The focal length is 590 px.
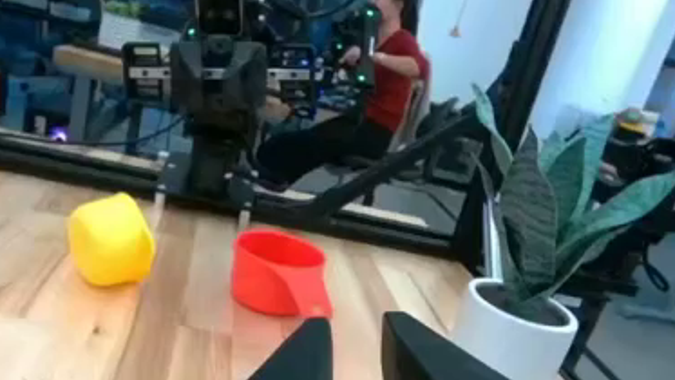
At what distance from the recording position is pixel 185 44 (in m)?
0.545

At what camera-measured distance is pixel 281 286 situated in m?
0.512

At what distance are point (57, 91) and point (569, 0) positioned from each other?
2964mm

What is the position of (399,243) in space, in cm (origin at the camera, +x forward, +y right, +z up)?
(81.8, 8.3, -7.5)

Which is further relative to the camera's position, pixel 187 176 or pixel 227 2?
pixel 187 176

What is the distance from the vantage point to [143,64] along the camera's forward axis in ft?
1.856

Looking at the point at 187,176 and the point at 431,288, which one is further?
the point at 187,176

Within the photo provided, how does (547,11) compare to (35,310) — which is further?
(547,11)

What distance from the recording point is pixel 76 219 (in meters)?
0.476

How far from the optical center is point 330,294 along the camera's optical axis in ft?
1.975

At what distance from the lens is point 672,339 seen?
3202 millimetres

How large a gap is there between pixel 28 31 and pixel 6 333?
355.4cm

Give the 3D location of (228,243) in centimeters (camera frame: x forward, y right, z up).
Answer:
(65.7, -12.4, -6.1)

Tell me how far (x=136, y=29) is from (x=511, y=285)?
6.262 ft

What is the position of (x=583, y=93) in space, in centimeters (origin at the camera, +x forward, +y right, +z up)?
(468.6, 187.7, 73.2)

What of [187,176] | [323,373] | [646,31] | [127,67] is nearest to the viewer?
[323,373]

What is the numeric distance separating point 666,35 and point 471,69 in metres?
1.380

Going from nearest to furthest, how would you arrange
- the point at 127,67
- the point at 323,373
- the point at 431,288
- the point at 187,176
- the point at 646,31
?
the point at 323,373 < the point at 127,67 < the point at 431,288 < the point at 187,176 < the point at 646,31

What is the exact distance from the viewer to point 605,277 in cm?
82.2

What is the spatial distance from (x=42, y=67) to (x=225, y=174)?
323.8 centimetres

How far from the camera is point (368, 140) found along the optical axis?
2.533 m

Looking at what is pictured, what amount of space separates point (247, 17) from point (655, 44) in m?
4.648

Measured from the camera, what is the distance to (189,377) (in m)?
0.395
